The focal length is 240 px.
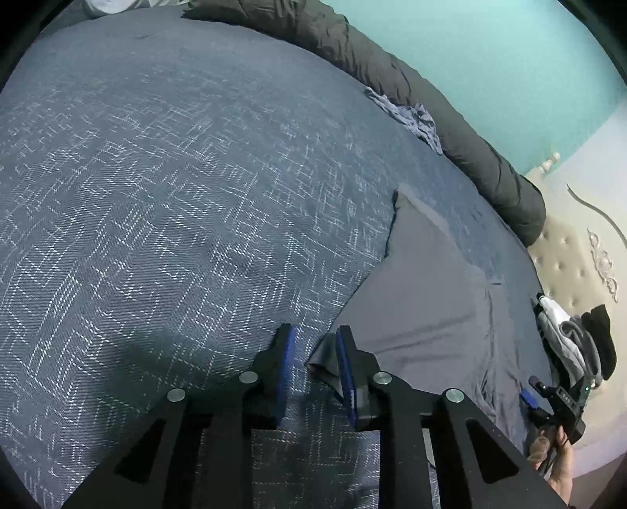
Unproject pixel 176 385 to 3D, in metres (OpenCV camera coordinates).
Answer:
(-0.056, 0.048, 0.076)

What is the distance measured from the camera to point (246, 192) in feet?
0.457

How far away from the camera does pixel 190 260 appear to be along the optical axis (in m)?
0.104

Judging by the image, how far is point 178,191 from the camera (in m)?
0.114

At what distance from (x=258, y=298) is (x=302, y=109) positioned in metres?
0.246

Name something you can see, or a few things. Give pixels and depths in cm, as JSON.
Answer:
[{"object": "crumpled cloth", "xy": [408, 113], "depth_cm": 60.6}, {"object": "rolled duvet", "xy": [450, 118], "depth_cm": 65.6}, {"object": "grey garment", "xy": [427, 297], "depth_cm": 19.9}, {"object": "bed", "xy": [165, 204], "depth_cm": 10.7}]

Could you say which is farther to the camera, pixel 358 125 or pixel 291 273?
pixel 358 125

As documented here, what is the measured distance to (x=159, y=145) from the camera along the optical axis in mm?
117

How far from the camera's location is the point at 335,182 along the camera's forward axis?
7.89 inches

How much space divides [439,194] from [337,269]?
1.142 ft

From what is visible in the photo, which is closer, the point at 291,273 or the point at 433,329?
the point at 291,273

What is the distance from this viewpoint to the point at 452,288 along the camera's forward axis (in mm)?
235

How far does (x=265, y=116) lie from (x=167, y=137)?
105 millimetres

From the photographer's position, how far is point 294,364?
110 mm

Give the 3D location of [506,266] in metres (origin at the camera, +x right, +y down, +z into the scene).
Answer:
(0.528, 0.001, 0.513)

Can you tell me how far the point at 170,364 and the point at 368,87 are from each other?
0.807 m

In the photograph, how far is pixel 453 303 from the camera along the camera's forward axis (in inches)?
8.77

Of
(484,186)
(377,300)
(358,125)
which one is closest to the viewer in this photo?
(377,300)
